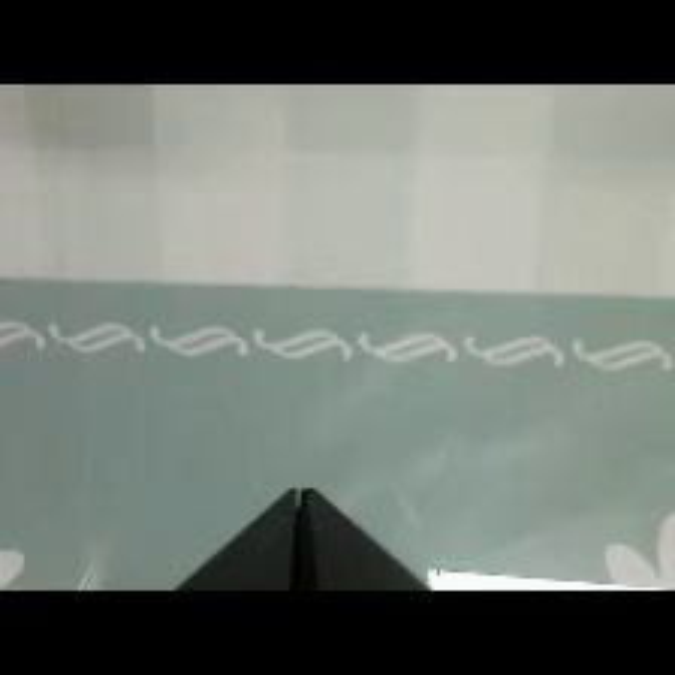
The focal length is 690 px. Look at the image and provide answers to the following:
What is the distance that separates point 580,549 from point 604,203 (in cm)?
13.1

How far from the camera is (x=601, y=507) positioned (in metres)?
0.261

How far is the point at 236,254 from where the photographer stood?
23.7 cm

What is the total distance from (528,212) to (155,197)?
4.88 inches

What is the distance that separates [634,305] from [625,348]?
0.015 metres

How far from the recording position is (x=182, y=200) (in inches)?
9.11

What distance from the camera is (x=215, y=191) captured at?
23.0cm

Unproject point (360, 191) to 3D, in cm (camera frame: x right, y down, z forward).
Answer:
(2.2, -6.1, 22.8)

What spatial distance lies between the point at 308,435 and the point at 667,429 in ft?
0.424

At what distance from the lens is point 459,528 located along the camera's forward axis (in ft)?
0.879

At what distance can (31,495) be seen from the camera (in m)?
0.273

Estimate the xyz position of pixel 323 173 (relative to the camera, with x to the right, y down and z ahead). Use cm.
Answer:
(1.0, -6.6, 22.6)

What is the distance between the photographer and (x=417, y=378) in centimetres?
24.9

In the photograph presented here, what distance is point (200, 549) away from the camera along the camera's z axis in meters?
0.278

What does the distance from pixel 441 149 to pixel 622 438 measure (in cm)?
12.3

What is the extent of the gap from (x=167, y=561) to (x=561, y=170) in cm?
20.6

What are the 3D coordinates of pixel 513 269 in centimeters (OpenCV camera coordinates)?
(7.5, -3.6, 23.4)

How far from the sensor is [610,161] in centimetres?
22.1
